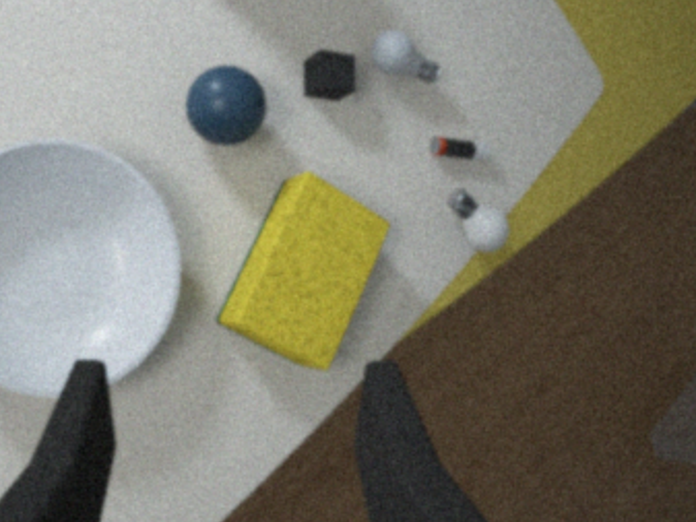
When you look at this photo, can you tell me which of the two, the ball at (226, 106) or the bulb at (480, 221), is positioned farther away from the camera that took it?
The bulb.

What's the z-distance of the bowl at (50, 265) from the camera?
About 350 mm.

Pick the nearer of the block at (329, 75) and the spot at (674, 5).
The block at (329, 75).

Can you tell how far the battery at (459, 149) is from the camera?
About 484 mm.

If I drew a straight line from the spot at (674, 5) to the bowl at (50, 265), how long would it be?
About 711 mm.

So how far away from us is the spot at (556, 454) in this picture?
About 1686 mm.

How much more remote from the camera is the spot at (451, 36) than the spot at (25, 244)?
About 164 mm.

the depth at the sponge at (304, 271)?
About 392 mm.

